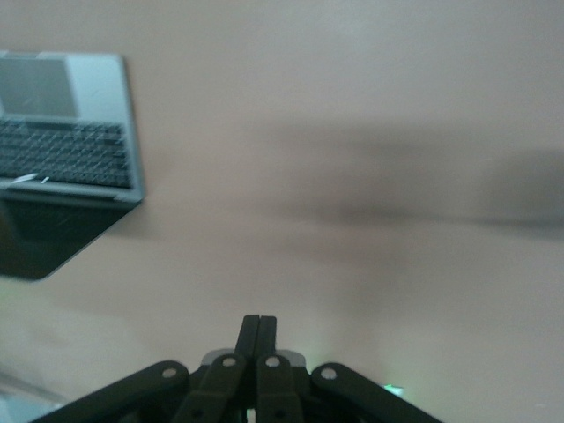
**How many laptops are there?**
There is one laptop.

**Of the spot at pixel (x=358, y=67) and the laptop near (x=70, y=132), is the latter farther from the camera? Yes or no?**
yes

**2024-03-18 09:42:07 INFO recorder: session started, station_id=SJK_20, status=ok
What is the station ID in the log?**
The station ID is SJK_20.

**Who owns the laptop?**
Can't tell from the photo.

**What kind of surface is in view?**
A plain, pale, smooth surface.

